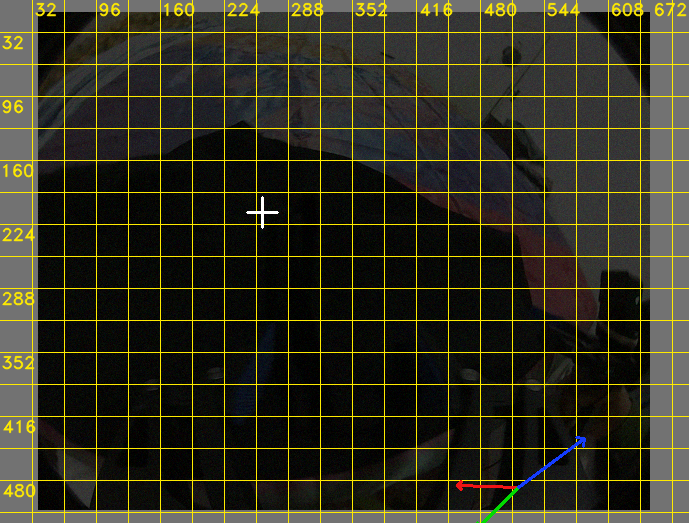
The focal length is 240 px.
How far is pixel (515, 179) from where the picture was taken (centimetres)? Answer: 51.3
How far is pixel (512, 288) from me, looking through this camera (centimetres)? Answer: 20.0
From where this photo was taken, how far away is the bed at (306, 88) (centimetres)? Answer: 32.4
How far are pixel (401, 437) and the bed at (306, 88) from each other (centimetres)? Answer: 46.8
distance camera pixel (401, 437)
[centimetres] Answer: 9.7
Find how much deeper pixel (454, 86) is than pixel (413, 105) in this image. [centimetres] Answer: 156.2
